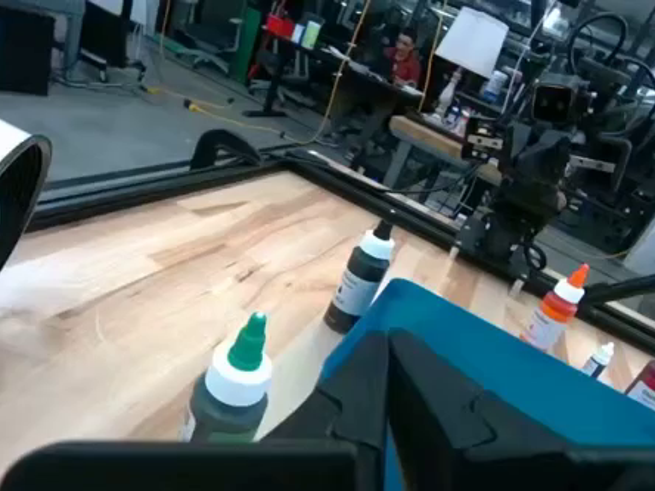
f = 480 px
If the green-tipped bottle at (229, 395) should be pushed toward the small dark bottle at (369, 260), do the fingers go on its left or right side in the camera image?
Left
If the small dark bottle at (369, 260) tows the green-tipped bottle at (229, 395) behind it, which way is the pair heading in the image, left or right?
Right
